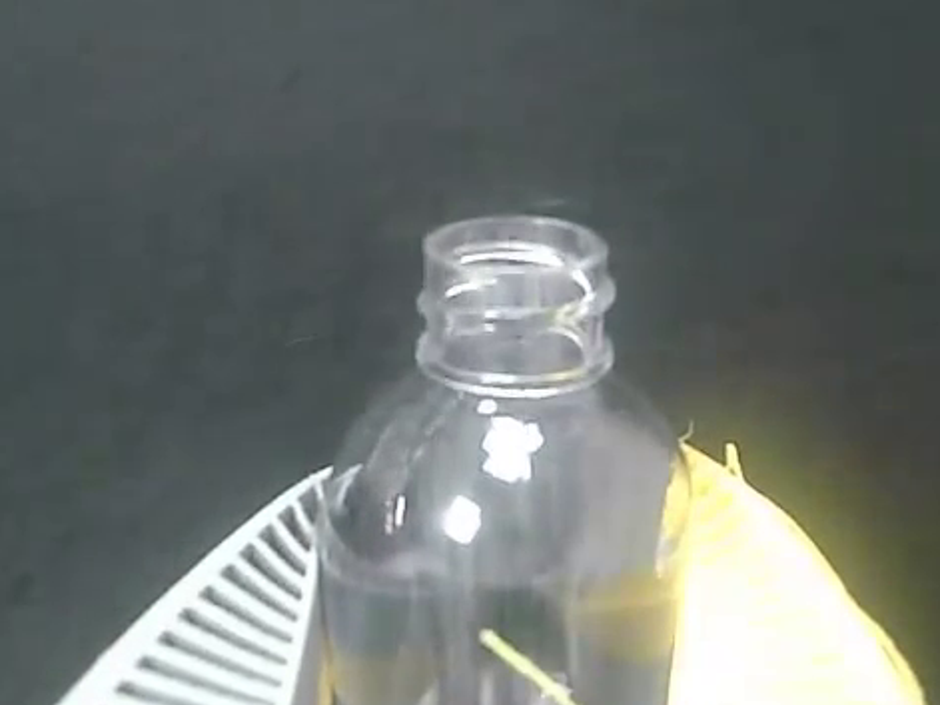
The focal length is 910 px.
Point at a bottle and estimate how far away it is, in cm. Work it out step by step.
Location: (499, 538)
Edges: (320, 522), (683, 522)
Apparent span = 683 - 320 = 363 px
Actual span ≈ 4.1 cm
Depth = focal length · actual span / apparent span = 910 · 4.1 / 363 = 10.3 cm
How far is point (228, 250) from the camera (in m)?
0.287
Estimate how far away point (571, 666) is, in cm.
9.3
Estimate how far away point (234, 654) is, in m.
0.088
